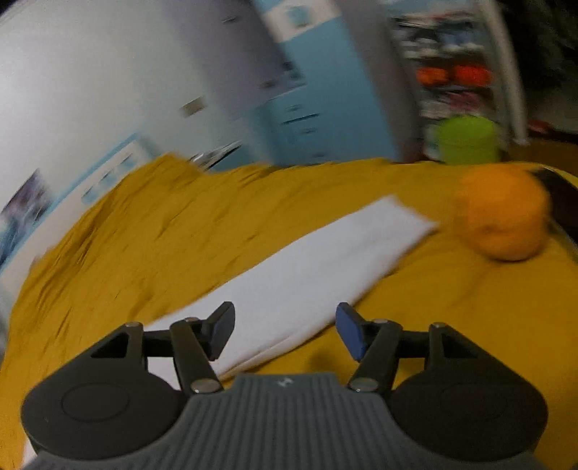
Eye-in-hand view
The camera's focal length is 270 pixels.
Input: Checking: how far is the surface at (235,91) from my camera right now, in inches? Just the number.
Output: 58
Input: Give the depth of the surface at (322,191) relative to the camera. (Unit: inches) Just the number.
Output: 17
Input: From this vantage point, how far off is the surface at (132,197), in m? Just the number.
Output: 1.29
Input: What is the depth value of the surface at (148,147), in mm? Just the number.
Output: 1605
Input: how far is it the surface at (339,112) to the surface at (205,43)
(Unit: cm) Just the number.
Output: 93
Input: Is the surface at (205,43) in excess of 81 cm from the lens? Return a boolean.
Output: True
